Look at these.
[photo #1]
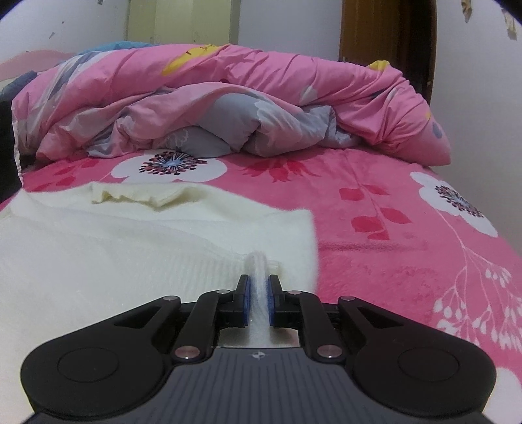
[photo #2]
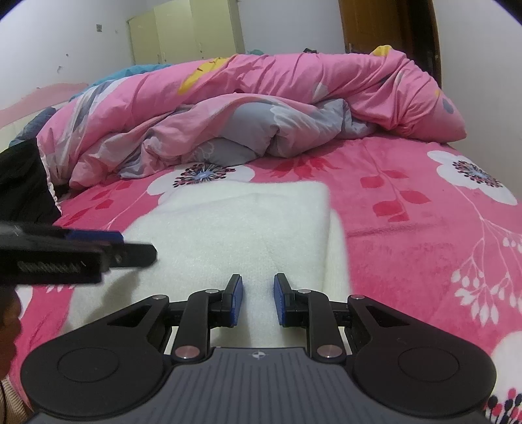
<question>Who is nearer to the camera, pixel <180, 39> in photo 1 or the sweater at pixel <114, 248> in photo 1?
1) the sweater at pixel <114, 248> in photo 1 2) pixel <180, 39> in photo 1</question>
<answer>1)</answer>
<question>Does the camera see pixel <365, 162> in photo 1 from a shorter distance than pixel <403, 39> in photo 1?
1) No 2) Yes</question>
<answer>2)</answer>
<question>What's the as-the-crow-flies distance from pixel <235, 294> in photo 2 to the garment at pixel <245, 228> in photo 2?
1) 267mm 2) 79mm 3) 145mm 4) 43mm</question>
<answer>2)</answer>
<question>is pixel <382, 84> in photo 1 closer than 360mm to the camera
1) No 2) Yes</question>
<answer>1)</answer>
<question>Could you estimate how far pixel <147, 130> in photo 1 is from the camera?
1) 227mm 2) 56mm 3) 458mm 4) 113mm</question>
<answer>3)</answer>
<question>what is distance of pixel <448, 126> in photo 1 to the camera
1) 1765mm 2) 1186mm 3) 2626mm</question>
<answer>2)</answer>
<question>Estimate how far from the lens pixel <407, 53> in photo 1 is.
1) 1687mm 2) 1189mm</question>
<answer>1)</answer>
